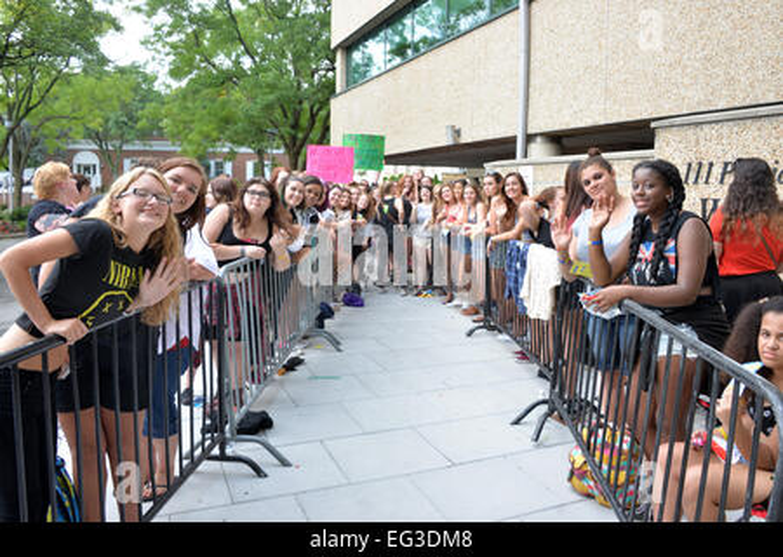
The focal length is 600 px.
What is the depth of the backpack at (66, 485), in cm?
251.6
